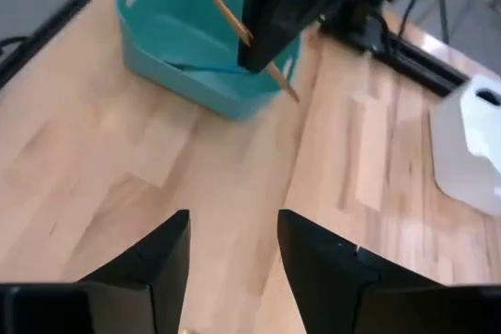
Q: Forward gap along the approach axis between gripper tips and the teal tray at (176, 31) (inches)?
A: Estimated 14.3in.
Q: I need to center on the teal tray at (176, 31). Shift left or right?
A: I'm going with left.
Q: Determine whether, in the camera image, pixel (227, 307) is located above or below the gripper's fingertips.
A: In the camera image, pixel (227, 307) is below the gripper's fingertips.
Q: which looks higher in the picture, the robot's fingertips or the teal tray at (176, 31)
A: The teal tray at (176, 31) is higher in the picture.
